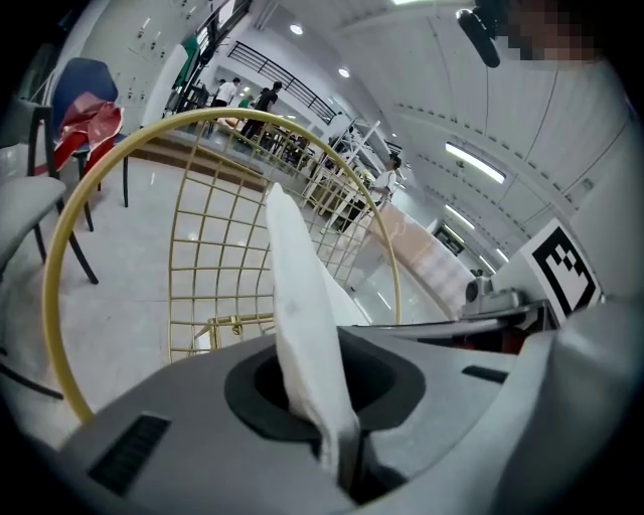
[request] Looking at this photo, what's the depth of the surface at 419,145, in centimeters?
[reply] approx. 301.7 cm
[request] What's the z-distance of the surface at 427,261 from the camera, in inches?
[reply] approx. 23.4 in
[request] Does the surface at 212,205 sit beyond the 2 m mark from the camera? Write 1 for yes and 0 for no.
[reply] 0
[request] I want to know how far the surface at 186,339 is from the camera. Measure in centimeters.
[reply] approx. 41.6 cm
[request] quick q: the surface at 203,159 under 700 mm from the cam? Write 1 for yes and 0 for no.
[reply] 0
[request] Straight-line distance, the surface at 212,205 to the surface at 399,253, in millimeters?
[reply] approx. 1440 mm
